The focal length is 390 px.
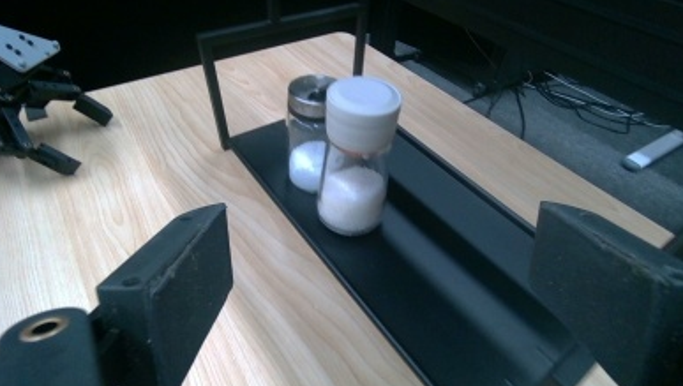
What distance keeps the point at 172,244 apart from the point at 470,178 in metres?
0.394

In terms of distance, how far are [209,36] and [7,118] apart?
0.212 m

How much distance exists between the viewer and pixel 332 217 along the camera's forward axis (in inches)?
13.69

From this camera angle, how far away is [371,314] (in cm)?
30.9

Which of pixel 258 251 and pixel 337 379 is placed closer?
pixel 337 379

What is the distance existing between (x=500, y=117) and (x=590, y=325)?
74.04 inches

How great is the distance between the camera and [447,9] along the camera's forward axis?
0.354 m

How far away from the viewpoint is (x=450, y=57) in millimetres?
1931

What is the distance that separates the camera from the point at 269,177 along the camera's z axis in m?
0.416

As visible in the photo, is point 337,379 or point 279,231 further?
point 279,231

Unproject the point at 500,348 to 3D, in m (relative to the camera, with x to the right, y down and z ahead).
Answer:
(0.124, 0.121, 0.295)

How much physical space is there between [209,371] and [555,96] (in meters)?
2.069

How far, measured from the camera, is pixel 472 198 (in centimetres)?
41.4

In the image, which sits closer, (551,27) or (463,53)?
(551,27)

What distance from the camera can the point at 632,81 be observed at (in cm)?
25.8

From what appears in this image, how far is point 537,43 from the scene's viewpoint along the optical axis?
11.76 inches

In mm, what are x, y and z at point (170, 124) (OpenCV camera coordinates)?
(-218, -87, 490)

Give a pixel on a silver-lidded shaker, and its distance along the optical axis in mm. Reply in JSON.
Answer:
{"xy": [307, 143], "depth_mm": 362}

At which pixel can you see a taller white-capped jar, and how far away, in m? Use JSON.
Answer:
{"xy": [357, 157], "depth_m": 0.300}
